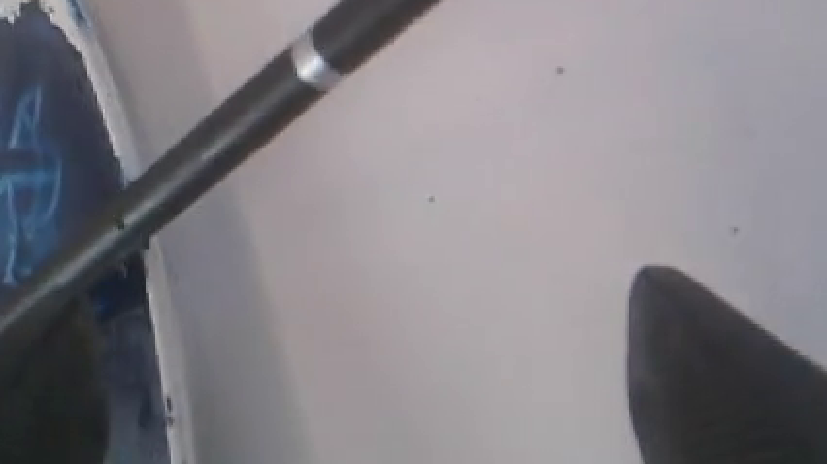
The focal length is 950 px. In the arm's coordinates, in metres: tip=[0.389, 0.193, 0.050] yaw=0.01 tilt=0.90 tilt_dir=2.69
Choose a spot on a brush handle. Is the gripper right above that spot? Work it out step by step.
Brush handle: at (187, 171)
Spot straight below the gripper: (572, 314)
Offset right in the picture ≈ -0.061 m
Offset up in the picture ≈ 0.020 m
Picture right, in the arm's axes = (cos(yaw), sin(yaw)) = (cos(0.01), sin(0.01)) = (1.000, 0.010)
Picture up, in the arm's axes = (-sin(yaw), cos(yaw)) = (-0.010, 1.000)
Move = offset right × picture right + offset up × picture up = -0.061 × (1.000, 0.010) + 0.020 × (-0.010, 1.000) = (-0.061, 0.019) m
Goal = tip + move = (0.389, 0.193) + (-0.061, 0.019) = (0.328, 0.212) m
Distance to move = √((-0.061)² + 0.019²) = 0.064 m
Lined up (within 0.02 m)? 0.064 ≥ 0.02, so no
